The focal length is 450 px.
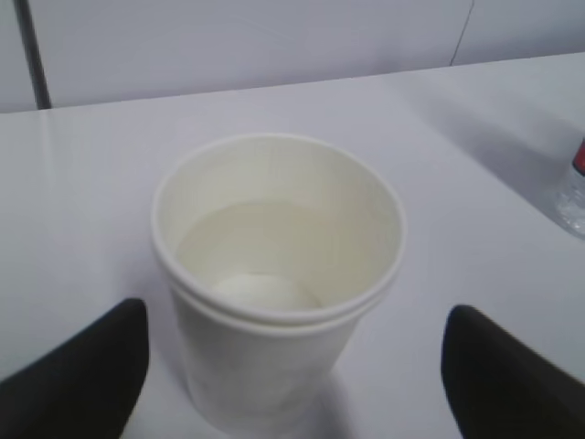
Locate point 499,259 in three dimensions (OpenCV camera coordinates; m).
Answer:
(0.111, 0.029, 0.244)

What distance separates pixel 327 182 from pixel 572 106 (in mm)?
388

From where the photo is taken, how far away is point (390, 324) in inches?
7.86

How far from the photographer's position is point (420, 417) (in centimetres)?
16.8

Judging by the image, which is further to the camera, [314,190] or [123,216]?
[123,216]

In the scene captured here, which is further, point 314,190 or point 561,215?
point 561,215

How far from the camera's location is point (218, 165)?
0.141 metres

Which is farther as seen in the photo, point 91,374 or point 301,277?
point 301,277

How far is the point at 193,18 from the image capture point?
0.316 m

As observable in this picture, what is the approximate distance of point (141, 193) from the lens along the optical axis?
9.61 inches

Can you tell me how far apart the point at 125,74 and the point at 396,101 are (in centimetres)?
21.6

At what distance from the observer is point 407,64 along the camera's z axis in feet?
1.483

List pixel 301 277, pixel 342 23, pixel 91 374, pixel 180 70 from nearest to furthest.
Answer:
pixel 91 374 → pixel 301 277 → pixel 180 70 → pixel 342 23

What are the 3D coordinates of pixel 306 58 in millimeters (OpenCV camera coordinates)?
(12, -125, 386)

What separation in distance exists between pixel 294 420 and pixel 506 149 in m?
0.276

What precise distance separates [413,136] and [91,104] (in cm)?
23.1

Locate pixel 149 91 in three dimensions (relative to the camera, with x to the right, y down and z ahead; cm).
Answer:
(-10.5, -8.3, 33.3)

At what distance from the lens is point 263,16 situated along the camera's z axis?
1.121 feet

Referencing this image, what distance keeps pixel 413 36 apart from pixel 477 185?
0.657 feet

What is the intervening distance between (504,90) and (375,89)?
0.137 meters

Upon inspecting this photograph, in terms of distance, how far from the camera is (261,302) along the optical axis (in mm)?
196

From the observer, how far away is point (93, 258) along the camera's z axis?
20.5cm

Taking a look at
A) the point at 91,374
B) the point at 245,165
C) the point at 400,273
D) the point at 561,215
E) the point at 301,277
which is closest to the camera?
the point at 91,374
